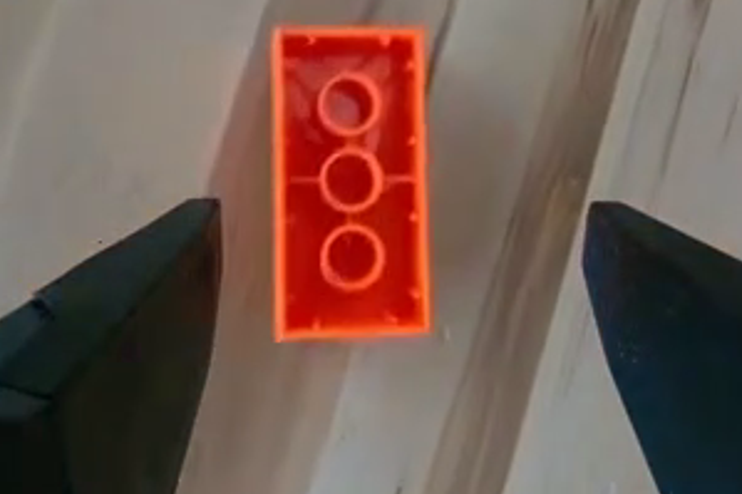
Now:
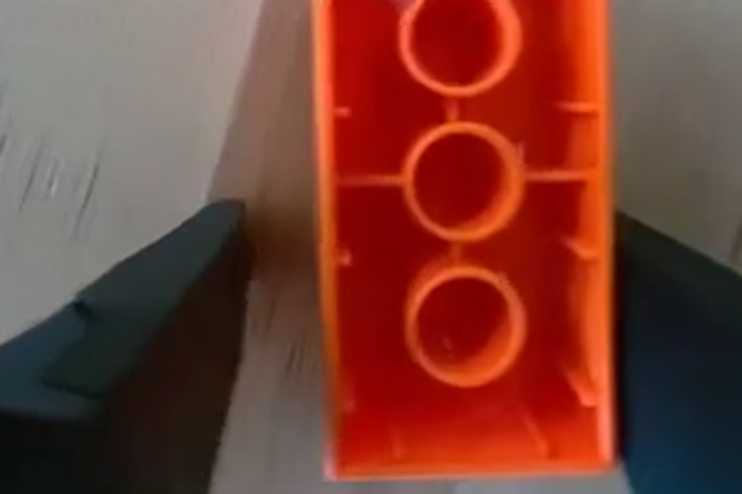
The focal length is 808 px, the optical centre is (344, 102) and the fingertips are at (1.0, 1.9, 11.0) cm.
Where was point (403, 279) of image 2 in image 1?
[320, 231]
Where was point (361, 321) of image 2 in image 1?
[296, 253]
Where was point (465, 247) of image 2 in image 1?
[353, 215]
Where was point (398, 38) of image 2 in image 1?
[317, 104]
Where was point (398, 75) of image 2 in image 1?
[318, 118]
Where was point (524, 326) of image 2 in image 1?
[384, 257]
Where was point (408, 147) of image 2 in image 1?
[322, 162]
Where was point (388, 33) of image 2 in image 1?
[312, 102]
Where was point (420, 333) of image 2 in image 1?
[329, 261]
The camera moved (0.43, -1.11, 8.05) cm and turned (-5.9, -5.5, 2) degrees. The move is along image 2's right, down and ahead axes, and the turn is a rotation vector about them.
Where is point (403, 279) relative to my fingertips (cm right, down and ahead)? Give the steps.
Match in image 1: (320, 231)
Lens distortion: small
Without the rotation = (320, 231) rotated by (5.9, 5.5, -2) degrees = (401, 146)
Shift in y = 146 - 279 = -133 px
Pixels from centre = 146 - 102 = 44 px
Depth = (focal length · move down - pixels from centre · move ahead) / shift = (808 · (-1.11) - 44 · 8.05) / (-133) = (-896.88 - 354.2) / (-133) = -1251.08 / (-133) = 9.4 cm
Right of the camera = (x - centre x) · depth / focal length = (403 - 344) · 9.4 / 808 = 0.7 cm
Down from the camera = (y - centre y) · depth / focal length = (279 - 102) · 9.4 / 808 = 2.1 cm
Offset = (right, down, depth) - fingertips = (0.7, 2.1, 9.4) - (1.0, 1.9, 11.0) = (-0.3, 0.2, -1.6) cm
If I closed now, would that point be between the fingertips? yes
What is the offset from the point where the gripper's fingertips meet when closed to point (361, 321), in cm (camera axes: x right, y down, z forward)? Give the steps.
Match in image 1: (296, 253)
Lens distortion: small
Without the rotation = (296, 253) rotated by (5.9, 5.5, -2) degrees = (378, 168)
Shift in y = 168 - 321 = -153 px
Pixels from centre = 168 - 102 = 66 px
Depth = (focal length · move down - pixels from centre · move ahead) / shift = (808 · (-1.11) - 66 · 8.05) / (-153) = (-896.88 - 531.3) / (-153) = -1428.18 / (-153) = 9.3 cm
Right of the camera = (x - centre x) · depth / focal length = (361 - 344) · 9.3 / 808 = 0.2 cm
Down from the camera = (y - centre y) · depth / focal length = (321 - 102) · 9.3 / 808 = 2.5 cm
Offset = (right, down, depth) - fingertips = (0.2, 2.5, 9.3) - (1.0, 1.9, 11.0) = (-0.8, 0.6, -1.7) cm
If I closed now, would that point be between the fingertips? yes
